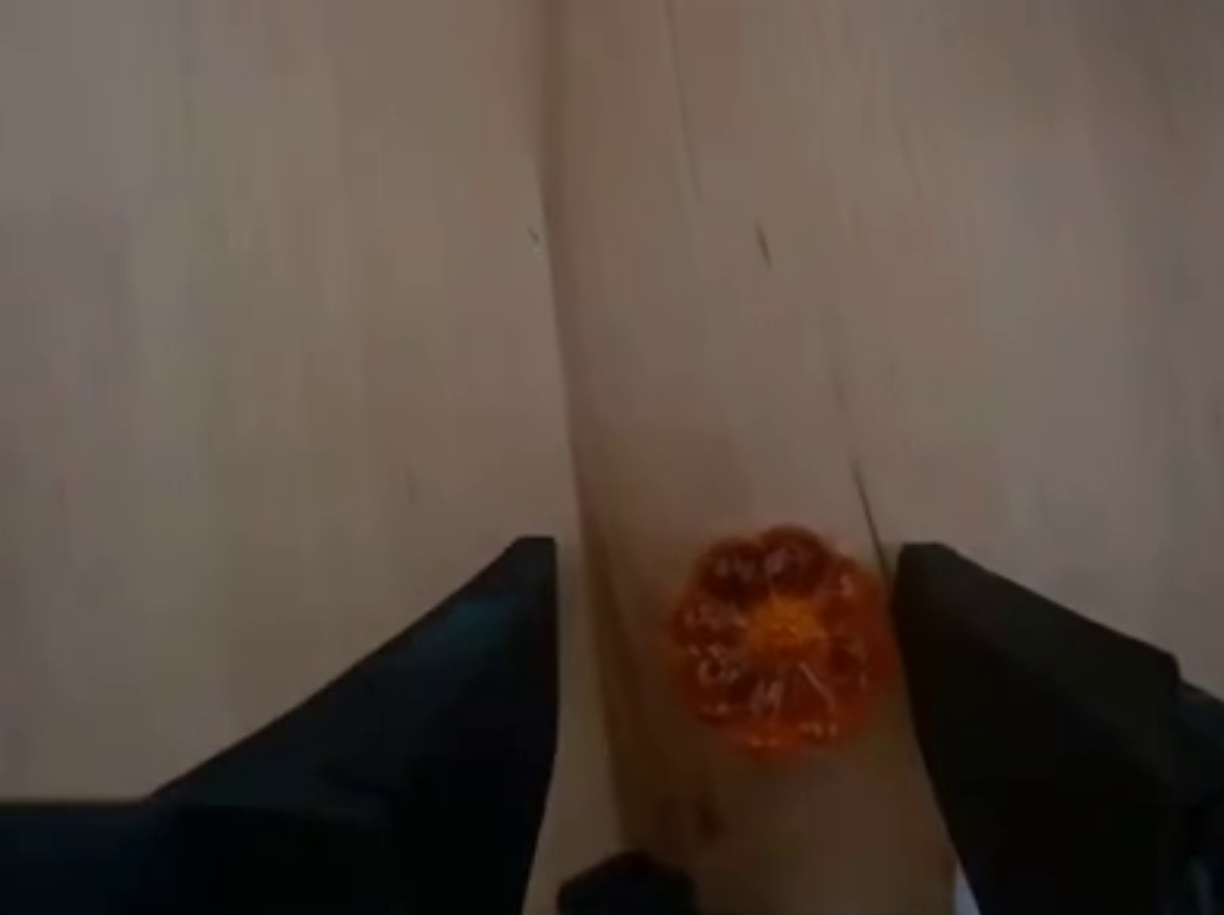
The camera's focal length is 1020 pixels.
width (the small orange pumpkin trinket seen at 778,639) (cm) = 2
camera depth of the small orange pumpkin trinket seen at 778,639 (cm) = 10
